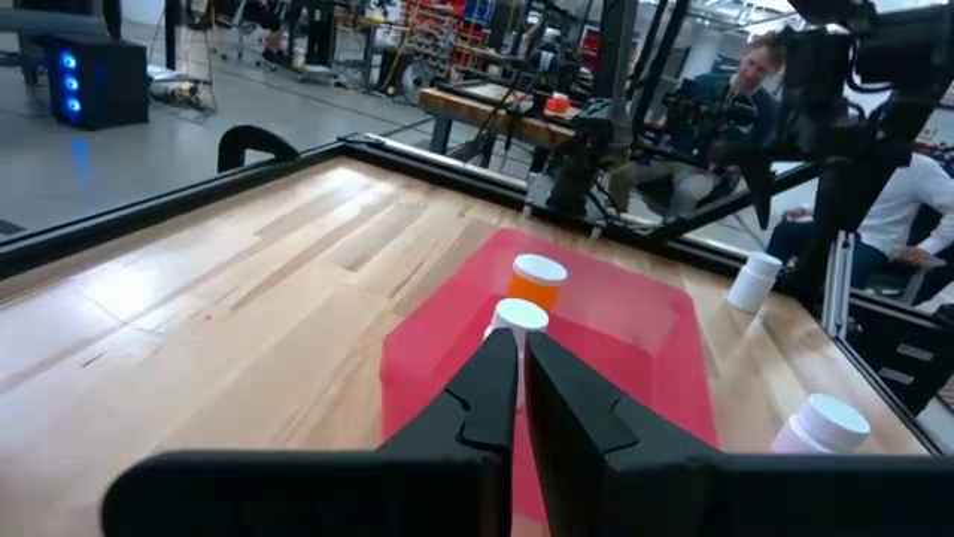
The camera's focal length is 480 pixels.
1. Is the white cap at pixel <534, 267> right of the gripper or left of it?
right
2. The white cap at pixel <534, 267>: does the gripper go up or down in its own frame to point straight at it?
down
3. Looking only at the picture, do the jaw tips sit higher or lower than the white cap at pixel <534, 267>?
lower
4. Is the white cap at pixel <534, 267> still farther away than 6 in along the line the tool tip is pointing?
yes
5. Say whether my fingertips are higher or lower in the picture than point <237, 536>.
higher
